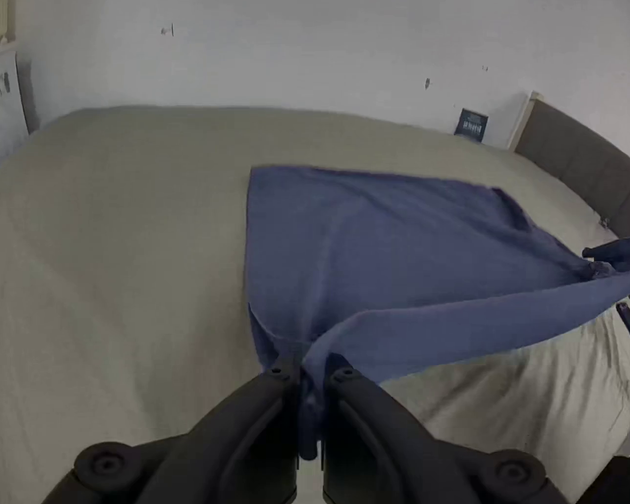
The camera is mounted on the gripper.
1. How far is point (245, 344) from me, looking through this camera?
Its depth is about 0.255m.
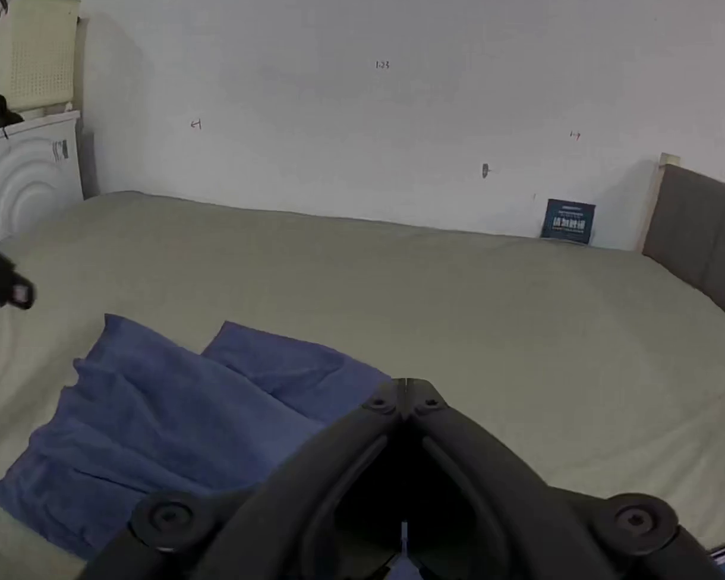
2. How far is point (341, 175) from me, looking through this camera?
Its depth is about 1.000m.
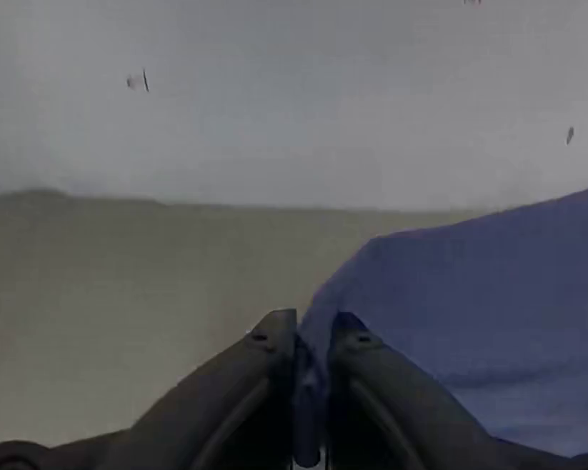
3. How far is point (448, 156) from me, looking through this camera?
Its depth is about 0.839m.
